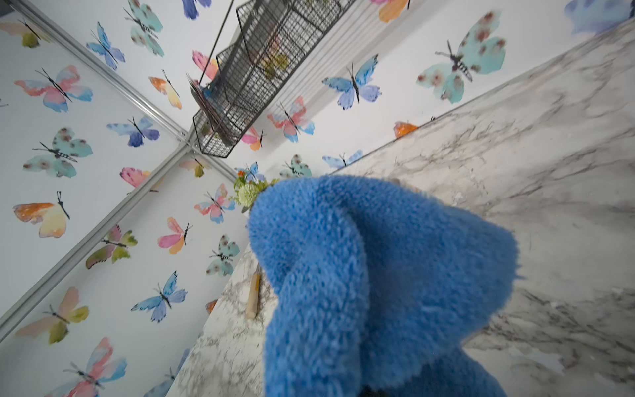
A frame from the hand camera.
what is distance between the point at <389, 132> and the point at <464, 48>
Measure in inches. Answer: approximately 8.3 in
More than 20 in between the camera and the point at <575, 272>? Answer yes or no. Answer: no
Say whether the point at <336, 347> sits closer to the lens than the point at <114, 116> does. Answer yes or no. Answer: yes
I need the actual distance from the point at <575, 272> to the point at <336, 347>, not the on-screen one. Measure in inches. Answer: approximately 10.1 in
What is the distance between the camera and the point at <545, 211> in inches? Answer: approximately 9.1 in
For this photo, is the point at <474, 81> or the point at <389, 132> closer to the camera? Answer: the point at <474, 81>
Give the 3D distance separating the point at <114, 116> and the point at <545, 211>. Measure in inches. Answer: approximately 42.7 in
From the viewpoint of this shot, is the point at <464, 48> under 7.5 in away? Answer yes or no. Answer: no
